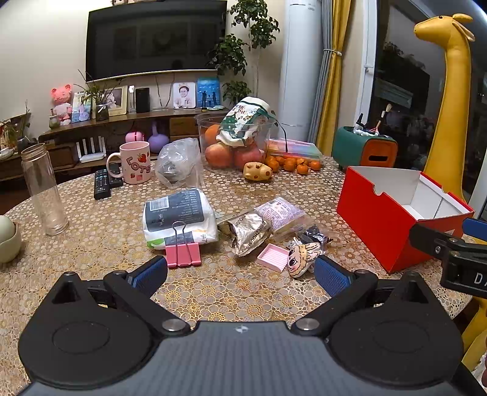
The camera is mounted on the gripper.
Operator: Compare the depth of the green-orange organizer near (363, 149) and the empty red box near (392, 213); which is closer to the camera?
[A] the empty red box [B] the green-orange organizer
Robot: A
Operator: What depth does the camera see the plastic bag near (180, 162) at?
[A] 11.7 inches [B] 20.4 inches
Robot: B
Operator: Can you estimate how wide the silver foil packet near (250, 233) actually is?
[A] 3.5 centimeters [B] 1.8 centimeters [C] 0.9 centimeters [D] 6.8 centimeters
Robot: D
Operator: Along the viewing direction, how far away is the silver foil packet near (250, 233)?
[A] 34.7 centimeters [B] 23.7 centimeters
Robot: A
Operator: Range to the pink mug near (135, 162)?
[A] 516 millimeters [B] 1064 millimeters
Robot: A
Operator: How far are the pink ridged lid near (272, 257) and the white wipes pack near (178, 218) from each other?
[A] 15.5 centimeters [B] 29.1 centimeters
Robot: A
